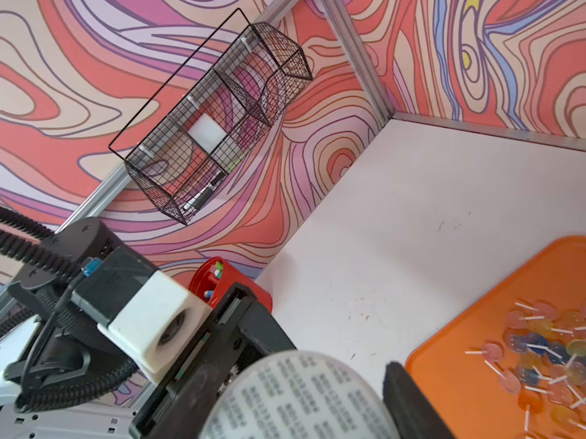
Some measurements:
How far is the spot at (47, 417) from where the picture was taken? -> 16.2 in
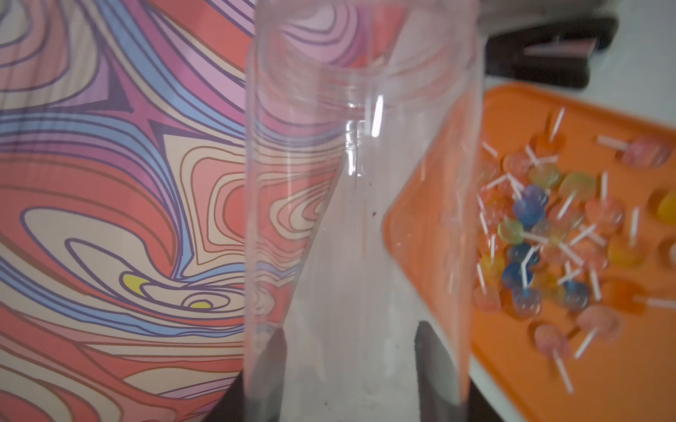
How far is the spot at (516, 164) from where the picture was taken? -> 9.4 in
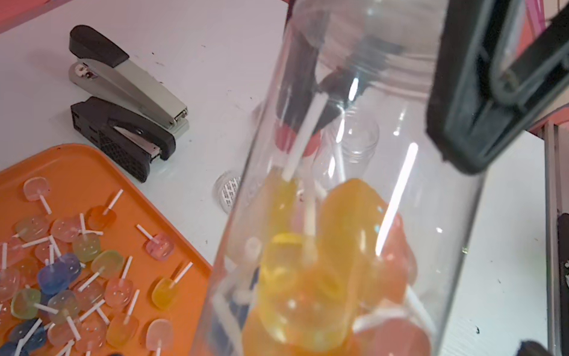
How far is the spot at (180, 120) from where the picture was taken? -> 18.2 in
